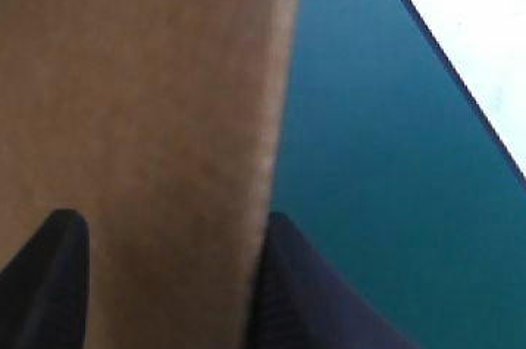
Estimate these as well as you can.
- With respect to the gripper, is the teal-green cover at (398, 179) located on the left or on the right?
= right
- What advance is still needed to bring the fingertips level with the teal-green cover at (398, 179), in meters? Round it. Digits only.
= 0.11
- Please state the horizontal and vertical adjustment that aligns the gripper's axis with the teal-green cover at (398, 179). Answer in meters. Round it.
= right 0.08 / down 0.04
